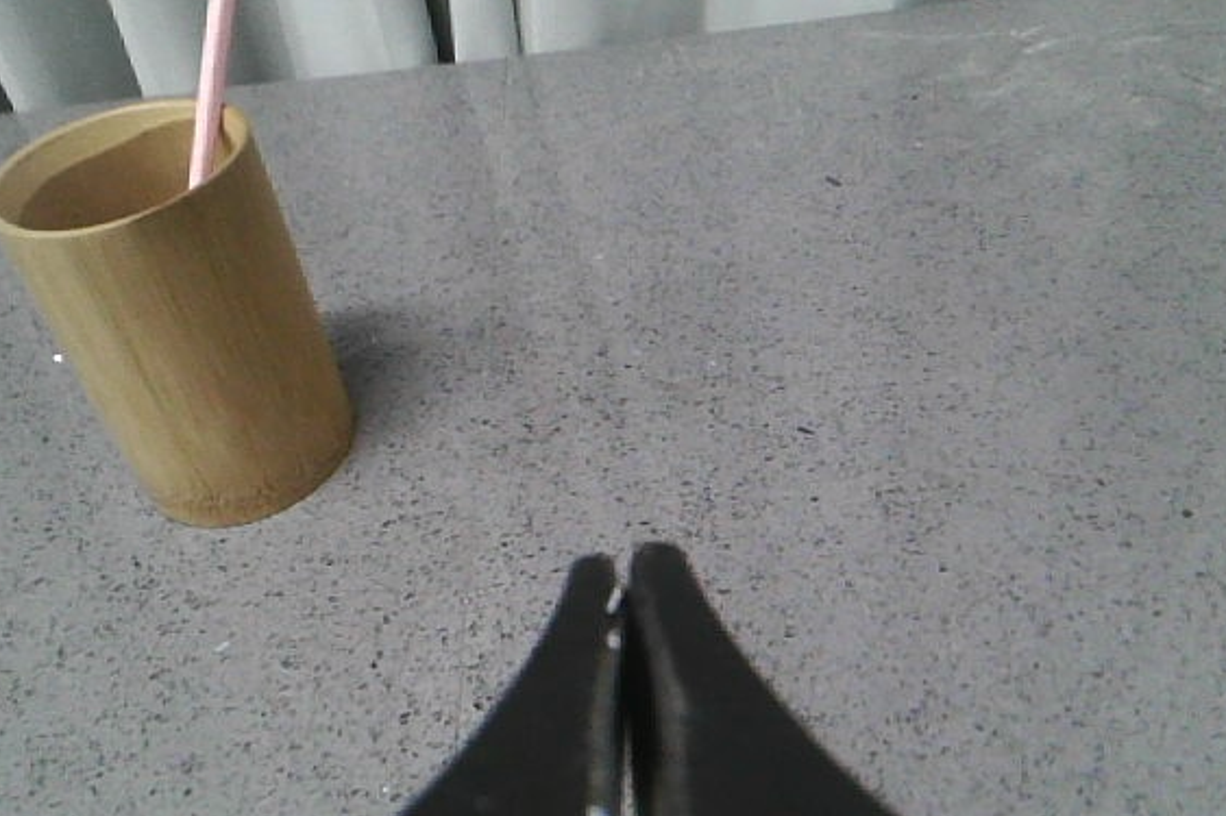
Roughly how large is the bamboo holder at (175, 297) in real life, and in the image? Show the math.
True span ~ 14.6 cm
Opposite edges: (97, 116), (245, 521)
Span in pixels = sqrt((245 - 97)**2 + (521 - 116)**2) = 431 px
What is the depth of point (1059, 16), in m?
0.640
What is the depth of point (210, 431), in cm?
35.3
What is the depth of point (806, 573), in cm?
34.5
